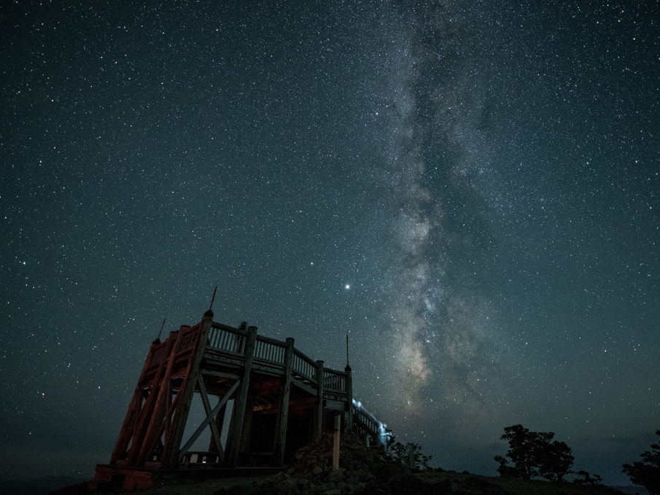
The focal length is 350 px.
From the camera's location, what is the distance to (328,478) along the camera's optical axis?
894 cm

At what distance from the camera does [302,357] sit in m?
15.4

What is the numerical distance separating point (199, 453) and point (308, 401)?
15.9 feet

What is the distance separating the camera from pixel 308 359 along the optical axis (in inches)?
619

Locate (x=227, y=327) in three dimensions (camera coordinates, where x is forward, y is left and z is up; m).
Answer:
(12.90, 3.68, -2.95)

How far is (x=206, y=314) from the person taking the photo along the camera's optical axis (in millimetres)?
12467

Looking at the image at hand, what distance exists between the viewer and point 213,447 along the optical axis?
1419cm

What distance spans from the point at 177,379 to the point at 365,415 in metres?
10.3

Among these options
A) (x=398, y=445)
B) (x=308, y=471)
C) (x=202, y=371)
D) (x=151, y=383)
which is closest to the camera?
(x=308, y=471)

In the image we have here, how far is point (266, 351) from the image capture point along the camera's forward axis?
45.2 feet

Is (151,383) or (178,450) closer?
(178,450)

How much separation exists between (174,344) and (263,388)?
4.23 m

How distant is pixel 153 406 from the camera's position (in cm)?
1335

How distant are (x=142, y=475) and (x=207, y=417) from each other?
221cm

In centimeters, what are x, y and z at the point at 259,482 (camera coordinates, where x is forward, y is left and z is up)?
(991, 197, -657)

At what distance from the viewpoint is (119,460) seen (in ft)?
44.1

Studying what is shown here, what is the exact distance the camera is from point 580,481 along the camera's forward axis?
1352 cm

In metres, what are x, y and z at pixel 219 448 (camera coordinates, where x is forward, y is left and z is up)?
(11.72, 3.60, -6.65)

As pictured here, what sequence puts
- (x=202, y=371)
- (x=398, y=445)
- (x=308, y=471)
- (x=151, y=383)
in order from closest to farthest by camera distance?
(x=308, y=471)
(x=202, y=371)
(x=151, y=383)
(x=398, y=445)

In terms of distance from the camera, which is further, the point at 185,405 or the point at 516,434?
the point at 516,434

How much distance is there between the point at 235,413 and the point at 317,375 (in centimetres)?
474

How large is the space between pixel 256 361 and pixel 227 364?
113 cm

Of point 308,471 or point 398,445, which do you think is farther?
point 398,445
